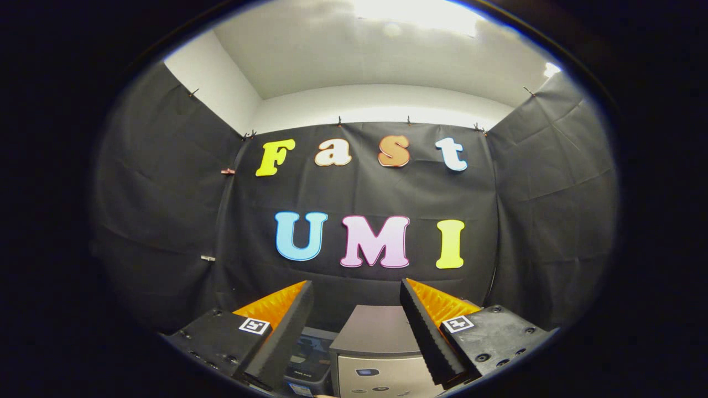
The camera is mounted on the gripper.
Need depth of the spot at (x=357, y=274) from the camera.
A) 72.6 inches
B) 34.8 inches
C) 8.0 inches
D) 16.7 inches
B
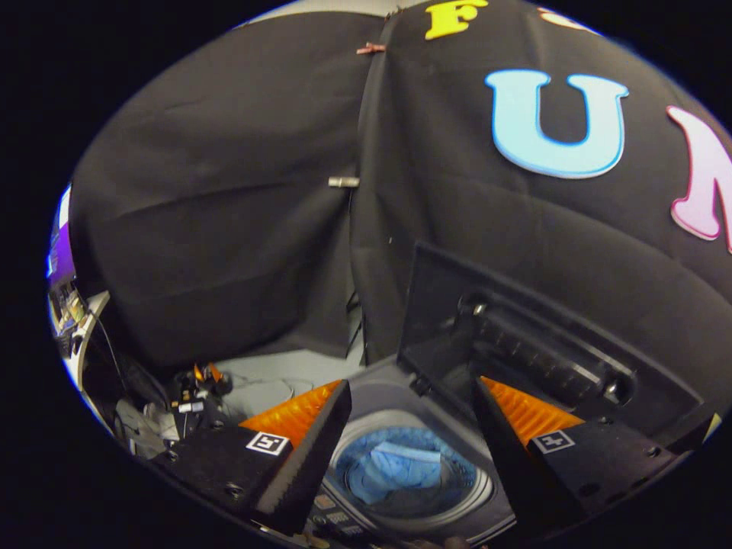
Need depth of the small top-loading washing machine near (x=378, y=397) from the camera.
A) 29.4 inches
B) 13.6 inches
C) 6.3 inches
B
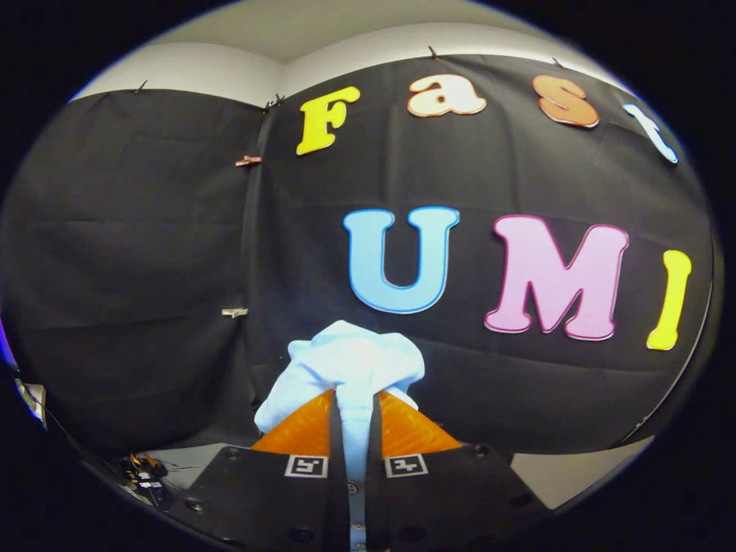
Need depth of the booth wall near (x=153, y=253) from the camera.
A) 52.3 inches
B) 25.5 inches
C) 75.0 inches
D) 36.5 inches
B
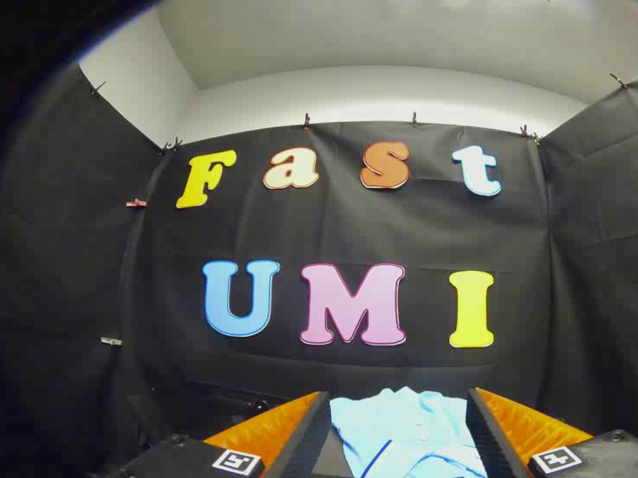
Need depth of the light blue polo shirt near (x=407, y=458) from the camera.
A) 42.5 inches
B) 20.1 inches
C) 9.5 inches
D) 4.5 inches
C
